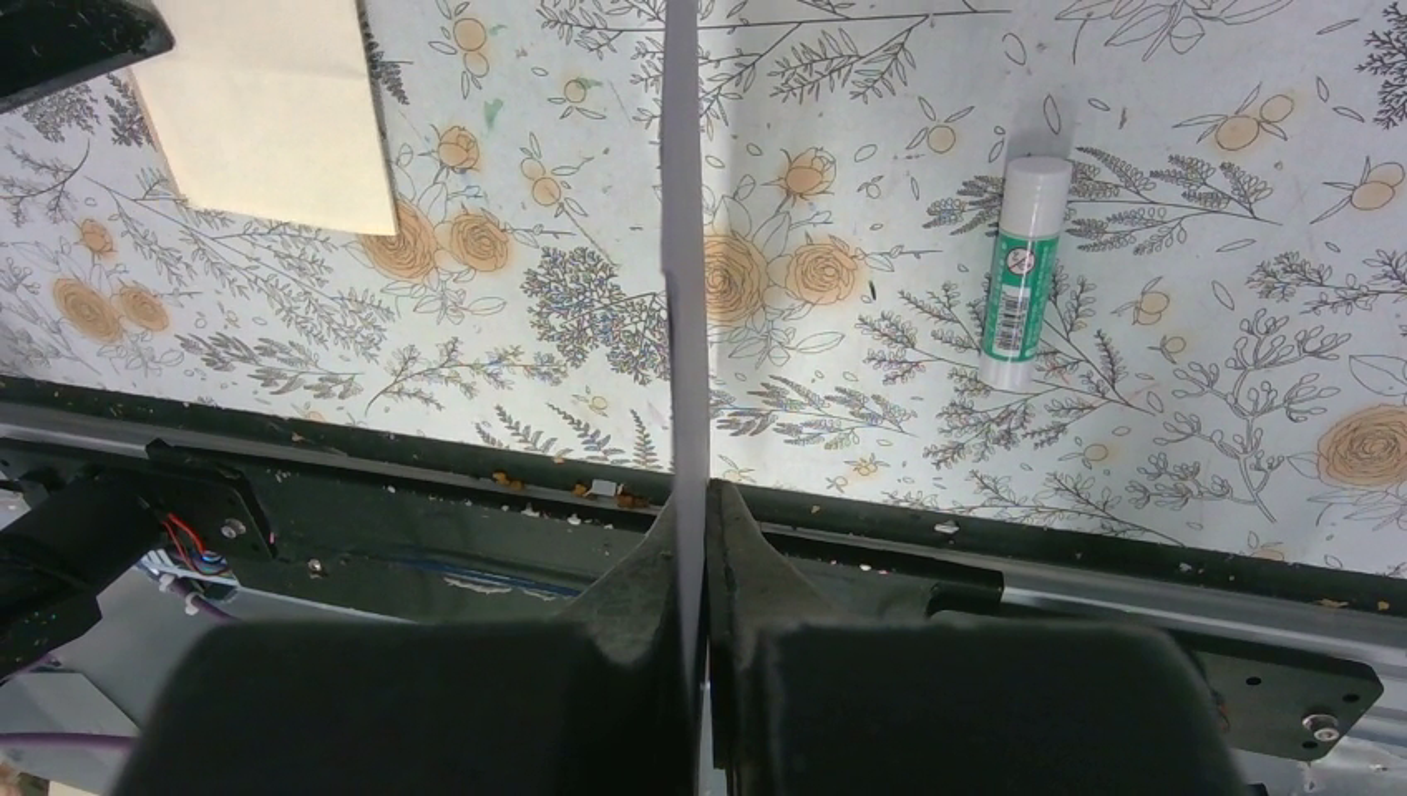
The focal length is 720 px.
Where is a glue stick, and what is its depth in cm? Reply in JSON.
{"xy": [1037, 174], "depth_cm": 22.7}
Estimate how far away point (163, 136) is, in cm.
31.4
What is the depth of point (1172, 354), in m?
0.268
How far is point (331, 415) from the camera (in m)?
0.392
